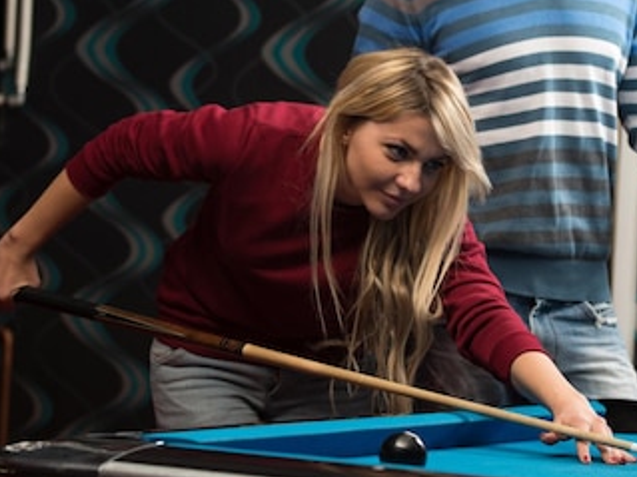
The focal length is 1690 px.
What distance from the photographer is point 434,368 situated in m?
2.91

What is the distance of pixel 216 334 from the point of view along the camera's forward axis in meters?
2.73

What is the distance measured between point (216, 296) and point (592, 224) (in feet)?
2.55

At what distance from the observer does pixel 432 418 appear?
220 centimetres

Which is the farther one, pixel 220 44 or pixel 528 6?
pixel 220 44

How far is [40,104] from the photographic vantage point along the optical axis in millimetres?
3885

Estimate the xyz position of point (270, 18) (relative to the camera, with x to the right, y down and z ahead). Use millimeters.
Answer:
(-105, -479, 3682)

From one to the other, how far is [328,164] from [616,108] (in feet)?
2.52

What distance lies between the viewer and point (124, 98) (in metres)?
3.80

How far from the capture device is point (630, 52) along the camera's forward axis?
3128 mm

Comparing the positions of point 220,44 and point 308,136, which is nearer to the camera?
point 308,136

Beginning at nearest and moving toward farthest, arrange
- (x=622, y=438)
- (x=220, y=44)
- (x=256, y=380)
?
1. (x=622, y=438)
2. (x=256, y=380)
3. (x=220, y=44)

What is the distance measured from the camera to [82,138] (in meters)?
3.84

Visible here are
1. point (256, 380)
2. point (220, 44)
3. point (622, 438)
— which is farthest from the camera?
point (220, 44)

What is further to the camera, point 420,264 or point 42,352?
point 42,352

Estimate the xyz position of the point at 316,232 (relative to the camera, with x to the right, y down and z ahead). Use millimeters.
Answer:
(-3, -9, 2614)

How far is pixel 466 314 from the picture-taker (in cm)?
258

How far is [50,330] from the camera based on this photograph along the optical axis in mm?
3911

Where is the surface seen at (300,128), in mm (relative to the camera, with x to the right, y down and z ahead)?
(-29, -175, 2692)

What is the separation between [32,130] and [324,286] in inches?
56.7

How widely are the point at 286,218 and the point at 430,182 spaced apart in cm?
24

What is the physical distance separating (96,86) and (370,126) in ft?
4.59

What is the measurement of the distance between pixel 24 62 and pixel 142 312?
0.63m
